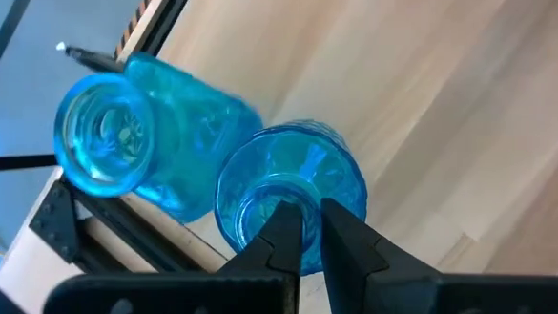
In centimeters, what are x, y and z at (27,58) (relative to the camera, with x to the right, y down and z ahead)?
(-111.6, -43.5, 137.9)

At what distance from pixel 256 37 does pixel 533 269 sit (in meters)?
0.281

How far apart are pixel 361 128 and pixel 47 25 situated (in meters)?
1.646

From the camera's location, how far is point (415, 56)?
0.208 meters

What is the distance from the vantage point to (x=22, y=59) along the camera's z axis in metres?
1.384

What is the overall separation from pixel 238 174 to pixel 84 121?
68 millimetres

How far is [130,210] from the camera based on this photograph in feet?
0.977

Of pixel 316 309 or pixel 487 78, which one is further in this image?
pixel 316 309

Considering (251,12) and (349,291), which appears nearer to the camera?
(349,291)

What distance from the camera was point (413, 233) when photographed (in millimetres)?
254

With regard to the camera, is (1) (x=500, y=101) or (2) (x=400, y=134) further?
(1) (x=500, y=101)

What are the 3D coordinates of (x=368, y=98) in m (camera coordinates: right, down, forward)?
(0.063, -0.041, 0.216)

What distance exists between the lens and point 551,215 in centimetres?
23.1

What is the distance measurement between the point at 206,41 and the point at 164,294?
0.237 m

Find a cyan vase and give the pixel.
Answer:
(293, 194)

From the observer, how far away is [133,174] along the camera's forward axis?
123 mm

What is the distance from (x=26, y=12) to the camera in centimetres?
136.5

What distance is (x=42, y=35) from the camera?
1355 millimetres
